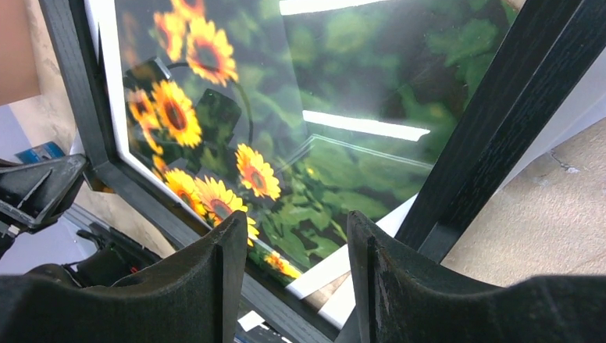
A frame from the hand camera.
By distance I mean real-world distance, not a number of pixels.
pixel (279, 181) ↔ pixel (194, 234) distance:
5.0 in
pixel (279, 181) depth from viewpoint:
9.2 in
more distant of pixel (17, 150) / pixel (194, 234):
pixel (17, 150)
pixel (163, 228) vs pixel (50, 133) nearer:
pixel (163, 228)
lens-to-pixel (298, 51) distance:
7.0 in
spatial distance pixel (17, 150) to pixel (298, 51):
26.9 in
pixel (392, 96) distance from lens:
6.2 in
